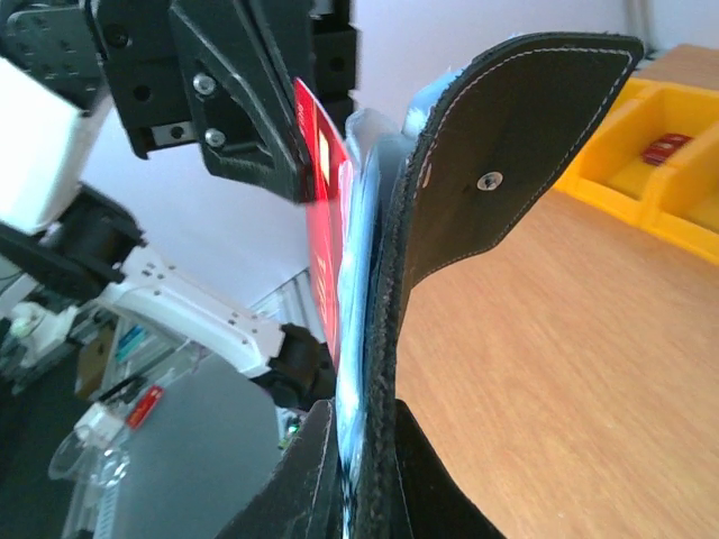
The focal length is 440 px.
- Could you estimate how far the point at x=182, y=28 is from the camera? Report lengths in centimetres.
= 14.1
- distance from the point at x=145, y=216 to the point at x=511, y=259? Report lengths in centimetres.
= 58.1
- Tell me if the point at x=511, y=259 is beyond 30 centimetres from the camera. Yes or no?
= yes
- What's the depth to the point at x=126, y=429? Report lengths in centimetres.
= 85.2
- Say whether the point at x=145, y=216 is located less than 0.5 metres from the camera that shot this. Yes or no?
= no
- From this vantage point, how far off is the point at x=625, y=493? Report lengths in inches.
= 15.4
